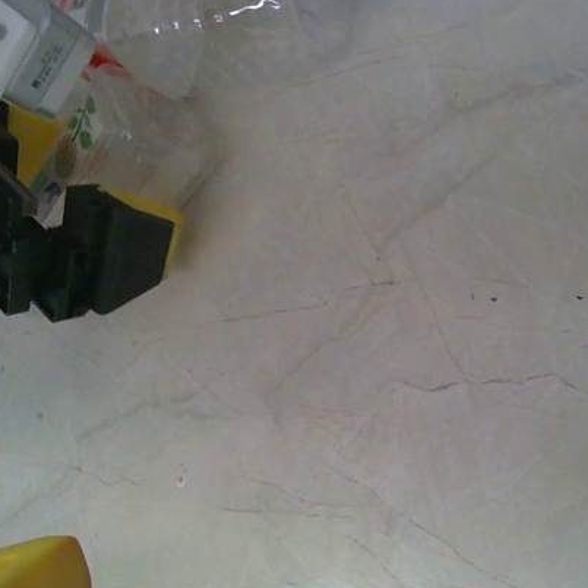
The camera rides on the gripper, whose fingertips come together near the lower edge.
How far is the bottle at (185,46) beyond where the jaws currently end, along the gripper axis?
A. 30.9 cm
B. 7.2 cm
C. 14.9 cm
A.
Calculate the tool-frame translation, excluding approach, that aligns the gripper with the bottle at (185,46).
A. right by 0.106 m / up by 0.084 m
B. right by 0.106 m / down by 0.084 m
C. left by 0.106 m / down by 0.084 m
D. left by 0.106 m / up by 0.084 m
D.
